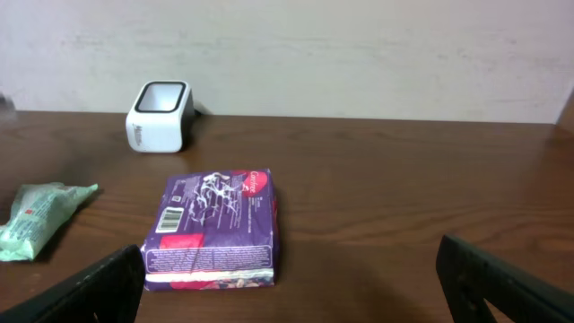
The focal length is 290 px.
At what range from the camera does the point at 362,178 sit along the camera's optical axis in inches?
16.54

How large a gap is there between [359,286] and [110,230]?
0.913 feet

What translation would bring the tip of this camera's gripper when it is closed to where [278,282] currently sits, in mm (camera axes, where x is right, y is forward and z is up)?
(-5, 181, -81)

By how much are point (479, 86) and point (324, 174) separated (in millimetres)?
384

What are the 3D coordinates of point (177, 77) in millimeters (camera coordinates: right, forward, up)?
(-211, 570, 163)

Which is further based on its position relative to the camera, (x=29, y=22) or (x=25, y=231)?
(x=29, y=22)

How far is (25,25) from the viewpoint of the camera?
530 millimetres

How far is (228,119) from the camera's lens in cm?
59.0

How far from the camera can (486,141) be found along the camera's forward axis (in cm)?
52.4

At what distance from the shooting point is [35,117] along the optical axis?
592 millimetres

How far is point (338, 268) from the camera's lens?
0.29m

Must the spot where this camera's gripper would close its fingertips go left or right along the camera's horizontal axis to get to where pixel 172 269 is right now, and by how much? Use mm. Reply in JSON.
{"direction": "left", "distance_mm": 95}

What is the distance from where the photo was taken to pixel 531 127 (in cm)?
57.6

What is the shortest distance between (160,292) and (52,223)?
0.16 metres

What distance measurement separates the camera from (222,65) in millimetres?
556

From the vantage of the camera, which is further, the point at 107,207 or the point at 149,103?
the point at 149,103

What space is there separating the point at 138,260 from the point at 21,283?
0.28m

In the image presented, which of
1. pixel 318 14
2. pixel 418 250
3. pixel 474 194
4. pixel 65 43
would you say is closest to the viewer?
pixel 418 250

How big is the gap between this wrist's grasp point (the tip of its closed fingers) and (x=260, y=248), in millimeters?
157

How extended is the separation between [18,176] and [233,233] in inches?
15.07

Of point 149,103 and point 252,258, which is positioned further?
point 149,103

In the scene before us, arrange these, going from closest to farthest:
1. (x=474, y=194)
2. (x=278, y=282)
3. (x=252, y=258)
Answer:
1. (x=252, y=258)
2. (x=278, y=282)
3. (x=474, y=194)

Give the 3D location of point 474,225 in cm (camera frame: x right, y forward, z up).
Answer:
(22.4, 33.9, -7.7)

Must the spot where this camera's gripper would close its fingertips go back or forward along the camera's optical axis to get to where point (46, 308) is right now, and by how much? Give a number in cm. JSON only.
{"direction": "back", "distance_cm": 3.5}

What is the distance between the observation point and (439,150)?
49.2 cm

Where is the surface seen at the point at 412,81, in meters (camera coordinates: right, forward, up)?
(0.247, 0.560, 0.153)

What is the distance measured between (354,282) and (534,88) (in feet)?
1.87
